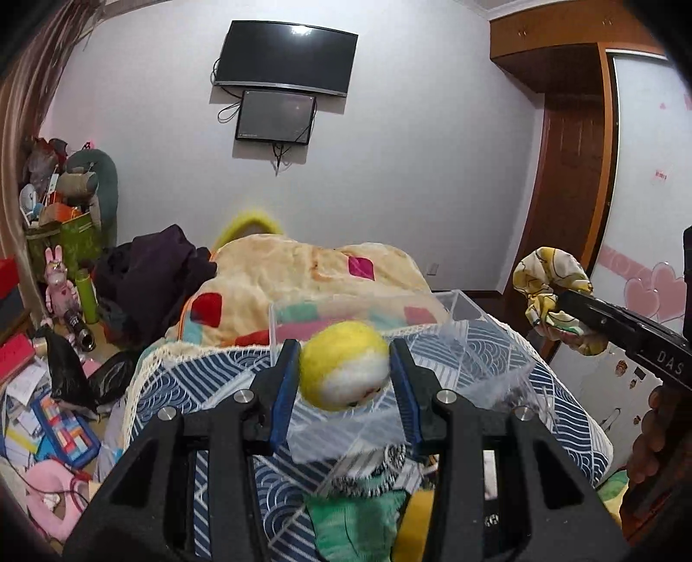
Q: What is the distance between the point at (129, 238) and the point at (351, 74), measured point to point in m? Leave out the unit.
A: 1.67
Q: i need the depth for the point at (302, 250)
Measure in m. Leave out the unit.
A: 0.80
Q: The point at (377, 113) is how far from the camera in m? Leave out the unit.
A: 1.36
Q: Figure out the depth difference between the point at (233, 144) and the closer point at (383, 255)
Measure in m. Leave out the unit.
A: 0.34
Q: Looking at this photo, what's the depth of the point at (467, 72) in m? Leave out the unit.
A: 1.33
